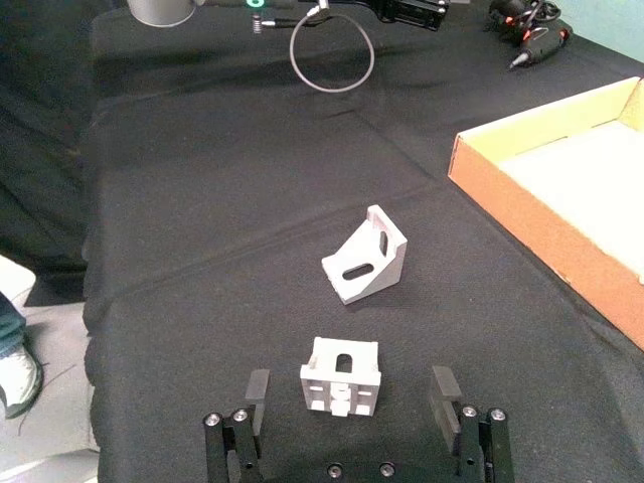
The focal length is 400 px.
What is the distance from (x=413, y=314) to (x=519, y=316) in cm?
6.3

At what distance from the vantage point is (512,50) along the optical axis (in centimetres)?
49.0

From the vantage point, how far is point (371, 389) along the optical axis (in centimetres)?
17.3

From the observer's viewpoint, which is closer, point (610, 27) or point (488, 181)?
point (488, 181)

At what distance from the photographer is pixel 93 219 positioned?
0.31 m

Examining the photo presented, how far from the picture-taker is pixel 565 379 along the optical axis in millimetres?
208

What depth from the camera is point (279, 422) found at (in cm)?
19.7

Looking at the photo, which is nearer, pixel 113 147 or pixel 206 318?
pixel 206 318

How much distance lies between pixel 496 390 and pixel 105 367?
8.44 inches

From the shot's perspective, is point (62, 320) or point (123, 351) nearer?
point (123, 351)

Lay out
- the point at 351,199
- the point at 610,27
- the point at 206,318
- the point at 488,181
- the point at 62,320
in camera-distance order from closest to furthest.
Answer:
the point at 206,318, the point at 488,181, the point at 351,199, the point at 610,27, the point at 62,320

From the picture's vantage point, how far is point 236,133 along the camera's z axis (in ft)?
1.23

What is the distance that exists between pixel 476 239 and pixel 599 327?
89mm

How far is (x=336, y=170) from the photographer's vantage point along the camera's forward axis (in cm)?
33.5

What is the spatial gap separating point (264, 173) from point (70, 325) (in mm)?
1003

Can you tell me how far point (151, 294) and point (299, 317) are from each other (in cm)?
9.7

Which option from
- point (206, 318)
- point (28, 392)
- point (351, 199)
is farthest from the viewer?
point (28, 392)

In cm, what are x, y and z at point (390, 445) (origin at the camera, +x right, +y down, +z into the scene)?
(3.3, 9.7, 18.9)

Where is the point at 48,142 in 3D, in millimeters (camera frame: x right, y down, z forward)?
(-616, -226, 887)

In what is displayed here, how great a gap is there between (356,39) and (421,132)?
0.22 metres

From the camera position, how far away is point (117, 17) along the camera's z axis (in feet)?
1.95

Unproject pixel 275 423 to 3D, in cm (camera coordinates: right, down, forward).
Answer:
(-2.3, 9.0, 19.7)

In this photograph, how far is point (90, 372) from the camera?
0.753 feet
